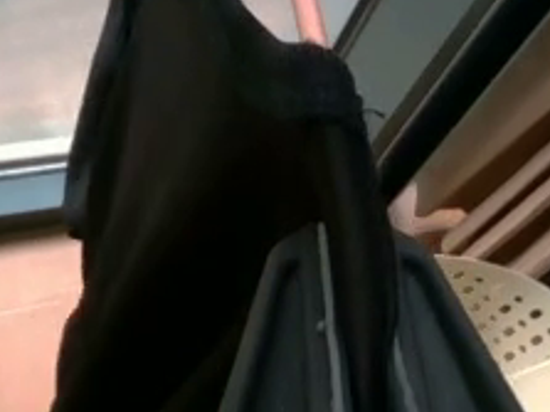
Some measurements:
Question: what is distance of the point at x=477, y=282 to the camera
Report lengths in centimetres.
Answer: roughly 122.7 centimetres

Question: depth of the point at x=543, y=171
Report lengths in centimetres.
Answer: roughly 134.0 centimetres

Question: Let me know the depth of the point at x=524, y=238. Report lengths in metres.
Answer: roughly 1.439 metres

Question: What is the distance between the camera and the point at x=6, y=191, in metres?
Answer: roughly 1.335 metres

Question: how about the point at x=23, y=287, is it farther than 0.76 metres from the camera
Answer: yes

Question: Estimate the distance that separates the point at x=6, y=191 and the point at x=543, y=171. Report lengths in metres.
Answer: roughly 0.890 metres

